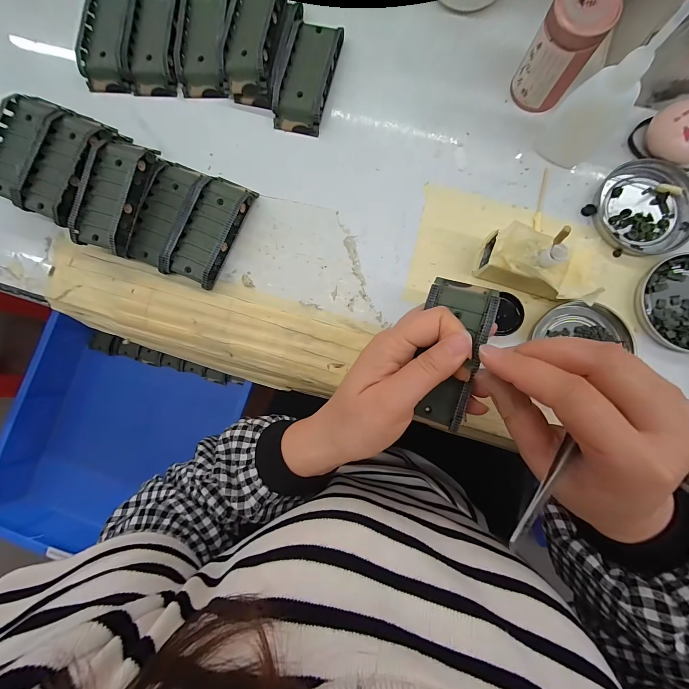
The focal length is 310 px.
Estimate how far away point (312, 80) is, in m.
0.265
